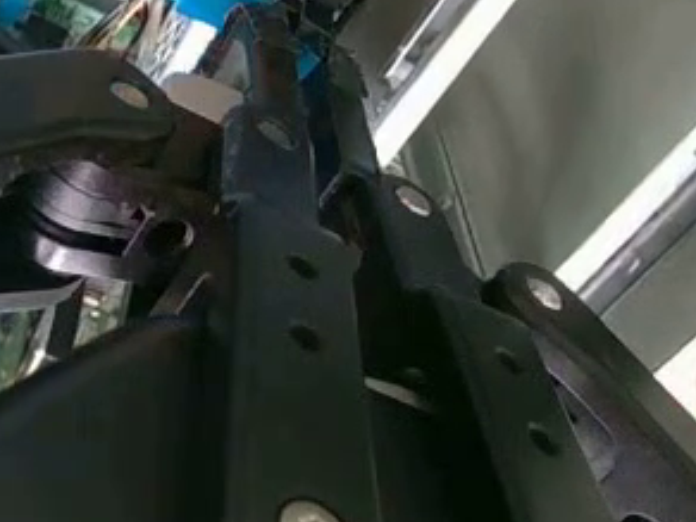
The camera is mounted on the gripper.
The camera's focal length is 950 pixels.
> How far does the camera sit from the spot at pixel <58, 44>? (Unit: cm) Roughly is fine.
29 centimeters
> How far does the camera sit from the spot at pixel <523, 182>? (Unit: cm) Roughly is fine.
25 centimeters
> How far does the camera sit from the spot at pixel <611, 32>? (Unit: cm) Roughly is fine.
24 centimeters
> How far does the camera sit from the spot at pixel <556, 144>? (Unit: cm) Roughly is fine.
24 centimeters
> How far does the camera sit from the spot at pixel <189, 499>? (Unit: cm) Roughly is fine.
7 centimeters
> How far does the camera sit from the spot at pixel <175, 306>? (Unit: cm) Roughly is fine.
10 centimeters
